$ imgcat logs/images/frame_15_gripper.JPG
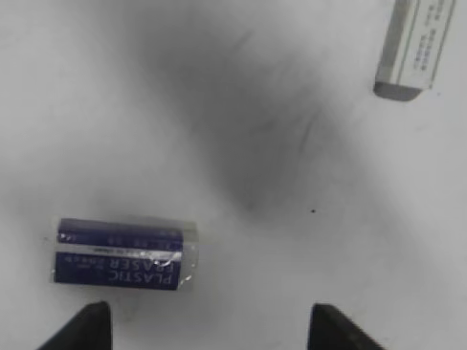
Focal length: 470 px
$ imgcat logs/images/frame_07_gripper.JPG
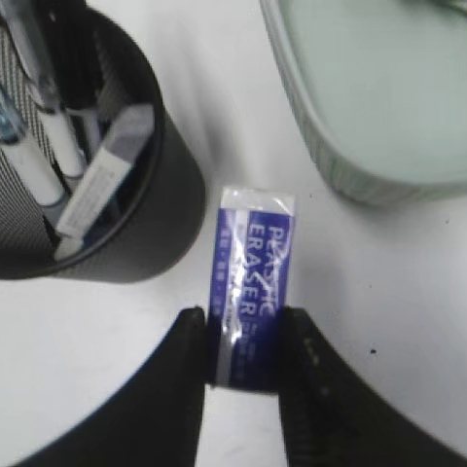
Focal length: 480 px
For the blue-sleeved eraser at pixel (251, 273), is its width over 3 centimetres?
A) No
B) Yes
A
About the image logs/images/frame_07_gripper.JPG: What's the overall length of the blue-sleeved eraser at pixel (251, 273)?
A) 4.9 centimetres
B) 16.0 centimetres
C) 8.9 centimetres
A
